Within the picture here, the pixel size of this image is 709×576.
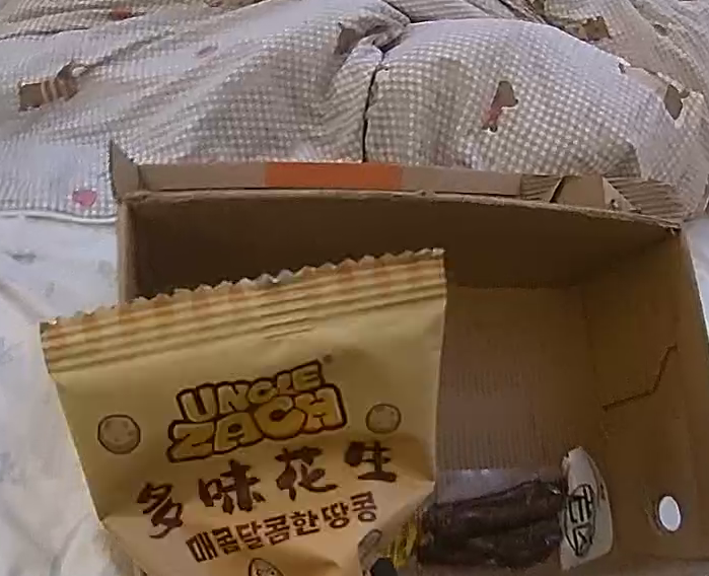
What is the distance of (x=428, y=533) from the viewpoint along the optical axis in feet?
0.997

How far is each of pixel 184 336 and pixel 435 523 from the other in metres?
0.259

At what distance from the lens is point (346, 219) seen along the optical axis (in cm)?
27.2

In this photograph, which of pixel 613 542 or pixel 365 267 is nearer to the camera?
pixel 365 267

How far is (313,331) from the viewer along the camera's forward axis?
0.085 metres

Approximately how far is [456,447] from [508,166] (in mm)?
261

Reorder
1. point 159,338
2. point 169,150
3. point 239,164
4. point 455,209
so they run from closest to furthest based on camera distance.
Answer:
1. point 159,338
2. point 455,209
3. point 239,164
4. point 169,150

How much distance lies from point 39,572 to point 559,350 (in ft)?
1.076

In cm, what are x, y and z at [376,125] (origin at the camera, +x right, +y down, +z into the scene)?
(2.1, -14.1, 52.7)

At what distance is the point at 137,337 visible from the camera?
0.080 meters

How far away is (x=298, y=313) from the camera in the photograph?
86mm

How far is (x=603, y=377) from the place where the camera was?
1.218ft

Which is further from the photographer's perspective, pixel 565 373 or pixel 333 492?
pixel 565 373

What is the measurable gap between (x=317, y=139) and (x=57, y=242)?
241 millimetres

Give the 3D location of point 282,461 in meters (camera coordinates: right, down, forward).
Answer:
(-0.010, 0.025, 0.088)

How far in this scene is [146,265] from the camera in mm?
267

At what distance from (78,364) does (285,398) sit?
0.095 feet

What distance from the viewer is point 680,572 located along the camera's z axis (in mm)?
263

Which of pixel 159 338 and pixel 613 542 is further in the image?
pixel 613 542

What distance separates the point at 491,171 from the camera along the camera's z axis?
47.1cm

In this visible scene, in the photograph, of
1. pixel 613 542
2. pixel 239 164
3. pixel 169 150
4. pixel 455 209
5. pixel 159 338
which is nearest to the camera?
pixel 159 338

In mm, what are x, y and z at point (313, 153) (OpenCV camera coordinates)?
(-34, -120, 547)

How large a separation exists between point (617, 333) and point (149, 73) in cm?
45.2
